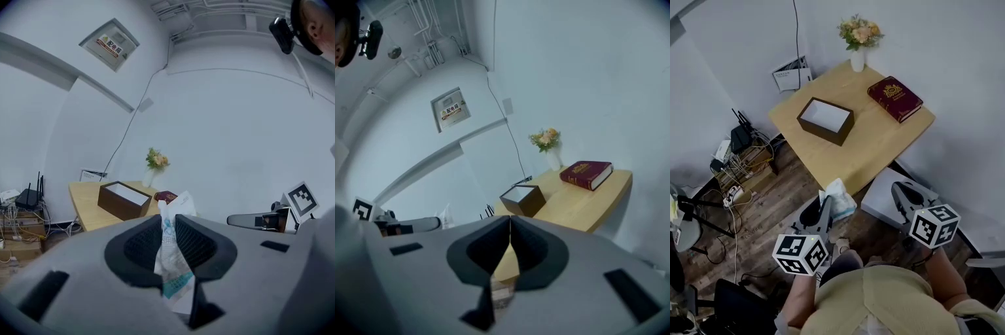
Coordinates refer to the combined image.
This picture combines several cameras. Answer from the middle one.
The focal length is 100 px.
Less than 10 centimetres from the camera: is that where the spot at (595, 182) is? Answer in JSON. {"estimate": false}
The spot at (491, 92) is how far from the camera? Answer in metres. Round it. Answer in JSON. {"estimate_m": 1.12}
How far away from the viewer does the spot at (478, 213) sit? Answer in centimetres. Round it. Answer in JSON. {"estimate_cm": 127}
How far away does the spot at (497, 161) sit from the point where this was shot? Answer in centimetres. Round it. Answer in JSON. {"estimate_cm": 120}
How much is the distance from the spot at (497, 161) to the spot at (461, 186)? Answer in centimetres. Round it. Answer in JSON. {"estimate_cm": 58}
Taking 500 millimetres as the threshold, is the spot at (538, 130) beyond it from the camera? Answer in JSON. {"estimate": true}
